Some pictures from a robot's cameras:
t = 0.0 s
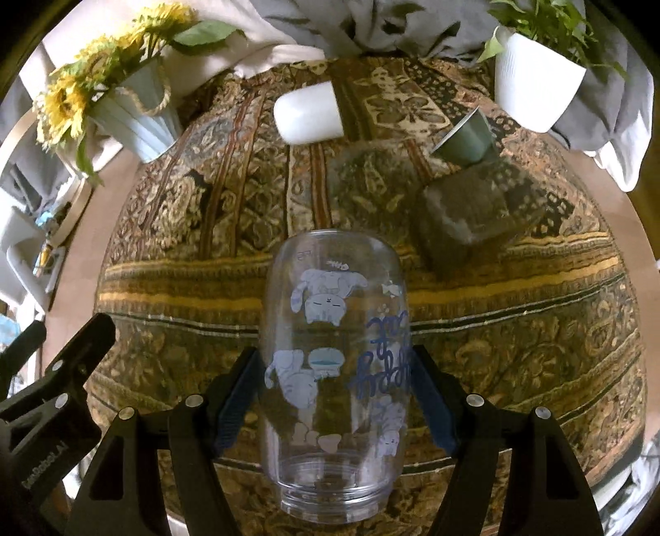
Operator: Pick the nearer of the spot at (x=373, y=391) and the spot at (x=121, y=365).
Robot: spot at (x=373, y=391)
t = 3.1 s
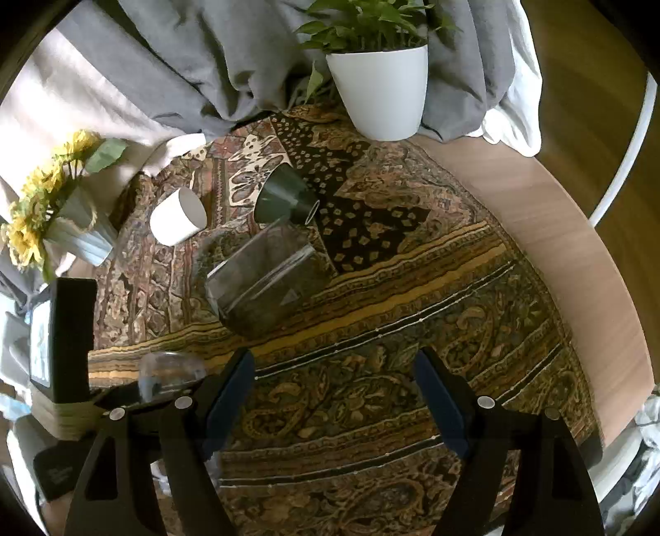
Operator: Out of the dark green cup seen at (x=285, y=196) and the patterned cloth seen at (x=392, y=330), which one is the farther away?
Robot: dark green cup
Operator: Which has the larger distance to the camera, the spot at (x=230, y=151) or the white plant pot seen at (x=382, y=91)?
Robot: spot at (x=230, y=151)
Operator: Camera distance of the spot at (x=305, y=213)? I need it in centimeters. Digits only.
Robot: 25.9
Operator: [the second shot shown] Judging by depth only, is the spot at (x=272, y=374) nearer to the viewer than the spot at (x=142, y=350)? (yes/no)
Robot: Yes
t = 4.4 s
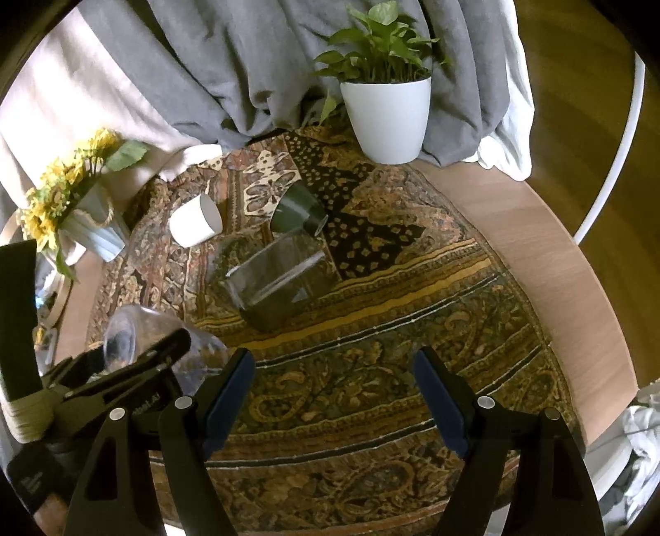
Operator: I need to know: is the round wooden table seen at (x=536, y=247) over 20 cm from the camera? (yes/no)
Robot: Yes
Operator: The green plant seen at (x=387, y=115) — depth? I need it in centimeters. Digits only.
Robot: 29.6
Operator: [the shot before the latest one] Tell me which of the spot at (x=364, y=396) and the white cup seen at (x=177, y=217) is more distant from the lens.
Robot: white cup seen at (x=177, y=217)
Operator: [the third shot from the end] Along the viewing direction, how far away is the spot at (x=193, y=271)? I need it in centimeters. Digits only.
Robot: 21.1
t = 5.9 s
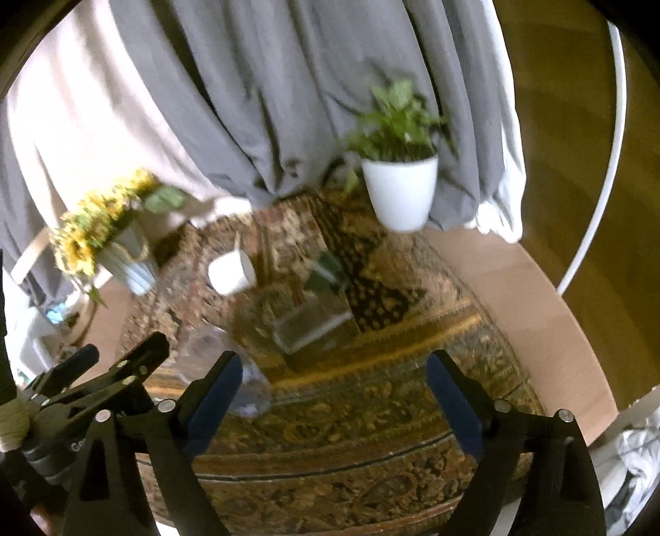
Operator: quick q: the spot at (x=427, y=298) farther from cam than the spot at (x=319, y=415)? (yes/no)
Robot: Yes
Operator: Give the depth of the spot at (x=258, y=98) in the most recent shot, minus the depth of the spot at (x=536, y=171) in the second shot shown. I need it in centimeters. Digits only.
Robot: 12.1
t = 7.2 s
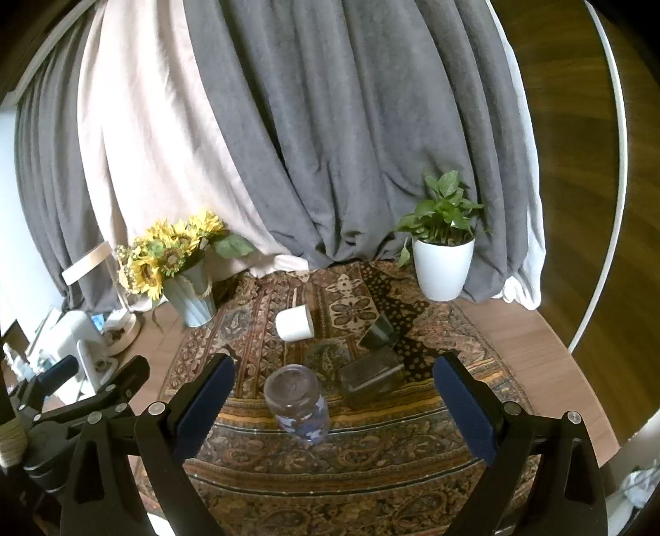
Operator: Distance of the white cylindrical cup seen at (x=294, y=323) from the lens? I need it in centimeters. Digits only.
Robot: 47.8
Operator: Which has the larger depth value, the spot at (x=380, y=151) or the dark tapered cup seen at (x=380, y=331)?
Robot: spot at (x=380, y=151)
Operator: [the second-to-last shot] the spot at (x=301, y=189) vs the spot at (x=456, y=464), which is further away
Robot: spot at (x=301, y=189)
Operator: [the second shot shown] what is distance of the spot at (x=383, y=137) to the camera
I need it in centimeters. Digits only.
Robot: 32.8
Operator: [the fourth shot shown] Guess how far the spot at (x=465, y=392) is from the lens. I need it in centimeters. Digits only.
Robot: 7.5
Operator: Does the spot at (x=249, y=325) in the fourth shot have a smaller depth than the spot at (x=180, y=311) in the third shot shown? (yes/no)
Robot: No
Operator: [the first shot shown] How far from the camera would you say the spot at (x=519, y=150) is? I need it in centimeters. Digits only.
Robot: 22.6
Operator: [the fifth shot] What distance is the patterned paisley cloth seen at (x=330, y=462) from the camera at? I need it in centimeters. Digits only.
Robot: 28.7
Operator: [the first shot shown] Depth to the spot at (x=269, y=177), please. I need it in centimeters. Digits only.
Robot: 24.3
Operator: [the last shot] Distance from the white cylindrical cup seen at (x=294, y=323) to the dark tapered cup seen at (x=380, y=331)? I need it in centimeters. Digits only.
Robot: 16.4
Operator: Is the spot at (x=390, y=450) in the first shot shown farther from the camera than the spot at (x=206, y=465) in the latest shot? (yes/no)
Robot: No
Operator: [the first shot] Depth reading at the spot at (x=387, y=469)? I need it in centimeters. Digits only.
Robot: 7.7
